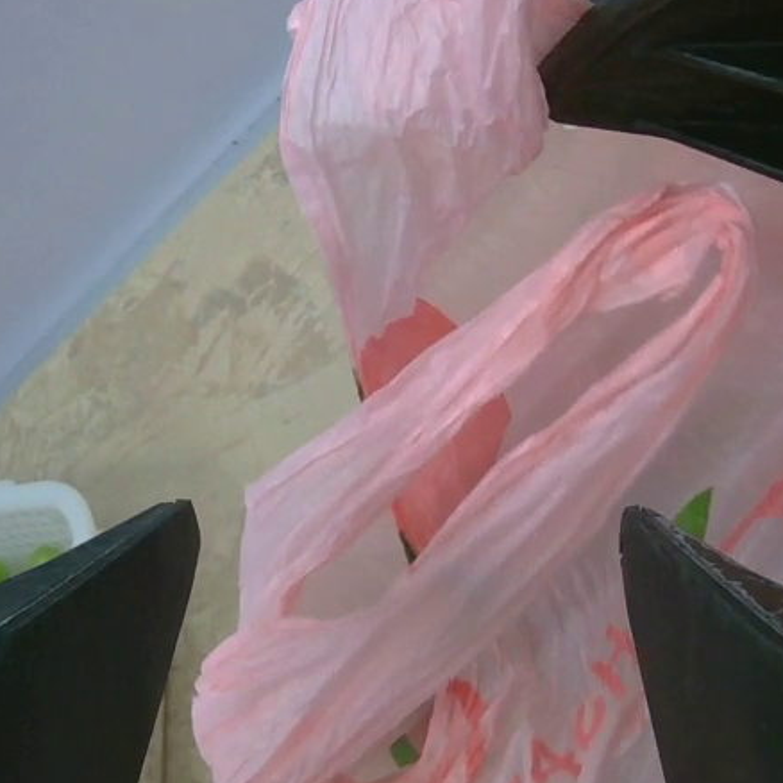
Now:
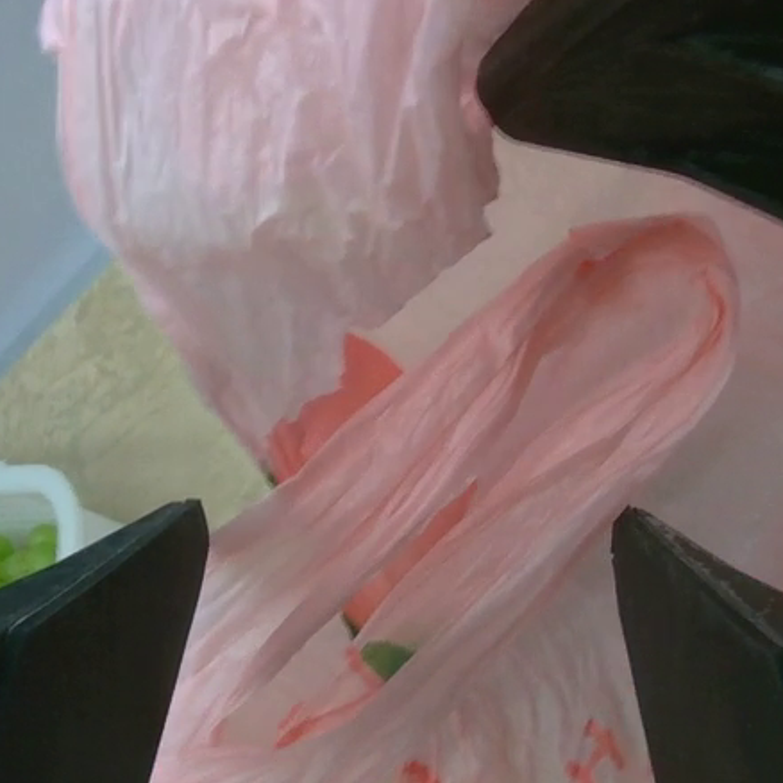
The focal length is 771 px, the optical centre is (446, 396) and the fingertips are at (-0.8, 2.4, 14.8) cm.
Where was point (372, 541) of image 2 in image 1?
[428, 446]
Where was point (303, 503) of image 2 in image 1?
[374, 426]
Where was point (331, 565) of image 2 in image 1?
[395, 466]
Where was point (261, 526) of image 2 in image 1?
[346, 436]
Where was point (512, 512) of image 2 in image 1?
[548, 460]
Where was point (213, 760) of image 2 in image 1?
[277, 628]
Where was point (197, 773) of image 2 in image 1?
[263, 639]
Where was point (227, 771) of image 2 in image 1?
[290, 636]
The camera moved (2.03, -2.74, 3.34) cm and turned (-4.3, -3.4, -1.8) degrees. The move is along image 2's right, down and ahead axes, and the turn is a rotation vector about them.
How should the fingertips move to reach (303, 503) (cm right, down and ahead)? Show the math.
In image 1: (374, 426)
Lens distortion: small
Corrected for the turn = (374, 426) rotated by (4.3, 3.4, 1.8) degrees = (420, 367)
Parallax in y = 367 - 503 = -136 px
Pixels from centre = 367 - 396 = -29 px
Depth = (focal length * move down - pixels from centre * move ahead) / parallax = (771 * (-2.74) - (-29) * 3.34) / (-136) = (-2112.54 - (-96.86)) / (-136) = -2015.68 / (-136) = 14.8 cm
Right of the camera = (x - centre x) * depth / focal length = (303 - 446) * 14.8 / 771 = -2.7 cm
Down from the camera = (y - centre y) * depth / focal length = (503 - 396) * 14.8 / 771 = 2.1 cm
From the fingertips = (right, down, depth) - fingertips = (-2.7, 2.1, 14.8) - (-0.8, 2.4, 14.8) = (-1.9, -0.3, 0.0) cm
Between the fingers? yes
